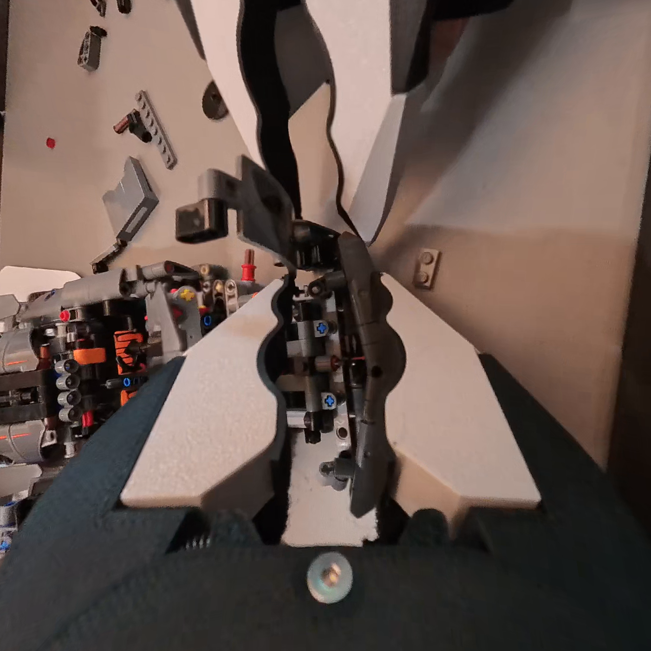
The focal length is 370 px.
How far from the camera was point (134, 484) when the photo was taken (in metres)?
0.066

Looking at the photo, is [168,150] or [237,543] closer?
[237,543]

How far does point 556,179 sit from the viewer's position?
13.2cm

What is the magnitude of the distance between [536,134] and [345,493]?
0.171m

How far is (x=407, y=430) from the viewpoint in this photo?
7.4 cm

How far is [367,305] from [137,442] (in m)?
0.085

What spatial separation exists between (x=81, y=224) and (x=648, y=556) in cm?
36.0

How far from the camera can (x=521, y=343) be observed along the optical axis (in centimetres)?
14.0

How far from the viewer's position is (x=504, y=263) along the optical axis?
0.142 metres

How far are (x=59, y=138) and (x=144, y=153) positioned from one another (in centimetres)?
11.9

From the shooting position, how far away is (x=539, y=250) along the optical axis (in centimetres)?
13.6

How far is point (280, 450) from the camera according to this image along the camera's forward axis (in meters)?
0.073

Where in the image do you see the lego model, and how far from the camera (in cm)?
[8, 378], 19.5 cm

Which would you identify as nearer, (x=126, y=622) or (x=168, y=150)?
(x=126, y=622)

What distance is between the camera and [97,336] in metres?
0.205

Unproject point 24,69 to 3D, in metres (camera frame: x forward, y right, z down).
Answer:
(0.344, -0.275, -0.234)

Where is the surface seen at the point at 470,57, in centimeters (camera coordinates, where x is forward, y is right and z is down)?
(14.7, 5.8, -10.8)

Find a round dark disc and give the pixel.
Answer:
[214,102]
